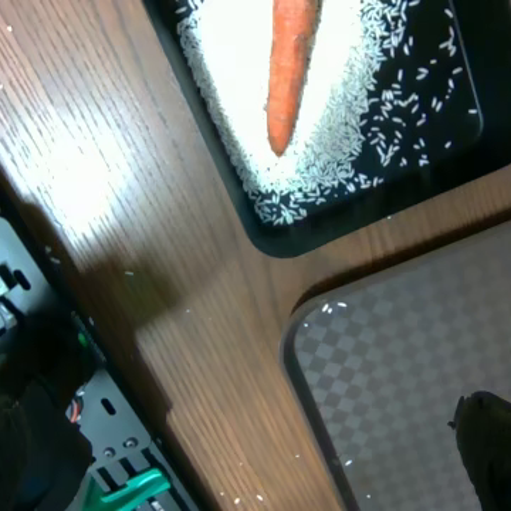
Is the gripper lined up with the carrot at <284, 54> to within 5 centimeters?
No
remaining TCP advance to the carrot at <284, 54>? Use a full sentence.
Moving straight along its axis, the tool tip reaches the level of the carrot at <284, 54> after 22.6 centimeters.
